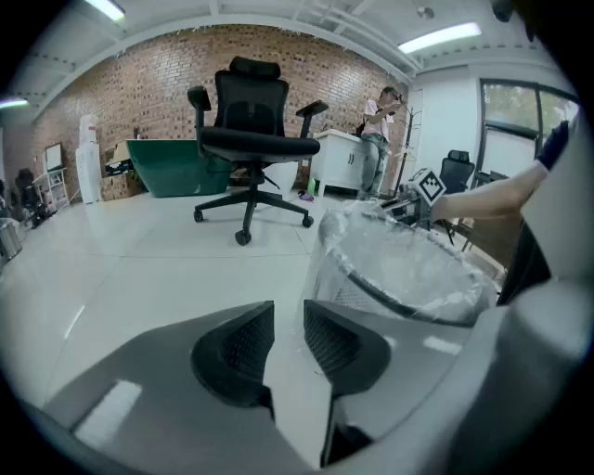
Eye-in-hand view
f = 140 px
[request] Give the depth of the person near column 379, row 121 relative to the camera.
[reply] ~1228 millimeters.
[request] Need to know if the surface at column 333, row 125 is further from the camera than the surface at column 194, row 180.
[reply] Yes.
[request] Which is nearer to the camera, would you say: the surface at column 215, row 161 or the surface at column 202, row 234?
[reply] The surface at column 202, row 234.
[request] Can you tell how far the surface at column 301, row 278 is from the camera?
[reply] ~458 millimeters.
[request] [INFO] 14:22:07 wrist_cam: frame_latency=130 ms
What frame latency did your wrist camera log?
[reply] The wrist camera logged a frame latency of 130 ms.
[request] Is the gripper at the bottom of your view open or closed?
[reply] Slightly open
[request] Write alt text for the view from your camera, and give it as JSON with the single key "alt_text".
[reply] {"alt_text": "Fisheye view of a bright room with a brick wall, a black office chair on a glossy pale floor, and a bin with a clear plastic liner beside gripper jaws."}
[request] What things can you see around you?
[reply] I can see a black office chair, a bin with a clear liner, a white cabinet, a large green tub-like object, a brick wall, windows, ceiling lights and people.
